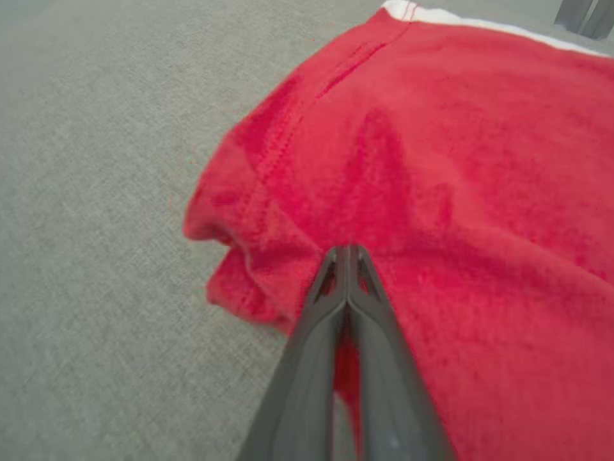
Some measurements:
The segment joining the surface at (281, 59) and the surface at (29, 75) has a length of 21.0 centimeters.
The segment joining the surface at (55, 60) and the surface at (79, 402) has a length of 27.3 centimeters.
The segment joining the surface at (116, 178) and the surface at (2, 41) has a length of 29.7 centimeters.
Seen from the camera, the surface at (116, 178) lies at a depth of 17.5 centimeters.
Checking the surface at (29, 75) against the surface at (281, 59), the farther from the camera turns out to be the surface at (29, 75).
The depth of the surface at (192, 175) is 16.6 centimeters.
